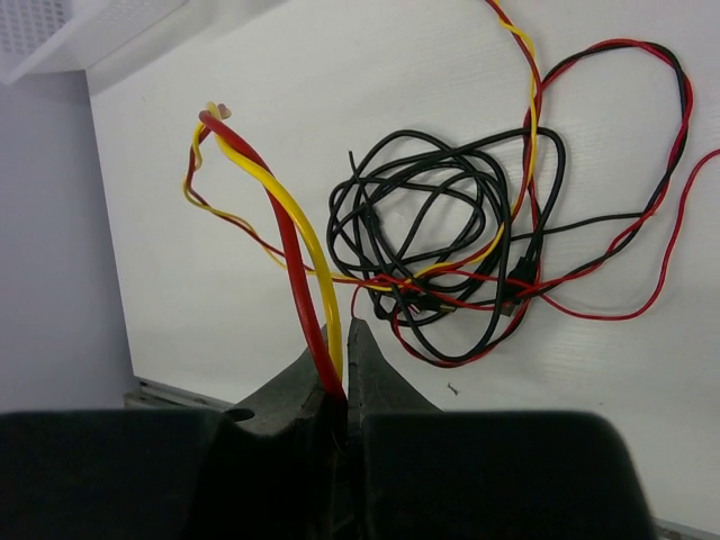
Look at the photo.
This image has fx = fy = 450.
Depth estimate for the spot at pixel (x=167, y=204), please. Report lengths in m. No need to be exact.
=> About 0.58 m
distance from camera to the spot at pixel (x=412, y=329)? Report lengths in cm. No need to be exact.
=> About 37 cm
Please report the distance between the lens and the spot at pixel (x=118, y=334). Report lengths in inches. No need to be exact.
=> About 29 in
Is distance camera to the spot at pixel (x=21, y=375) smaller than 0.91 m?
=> Yep
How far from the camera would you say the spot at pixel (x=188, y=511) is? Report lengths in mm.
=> About 30 mm
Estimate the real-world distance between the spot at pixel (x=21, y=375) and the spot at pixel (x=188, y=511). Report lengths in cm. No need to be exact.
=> About 78 cm
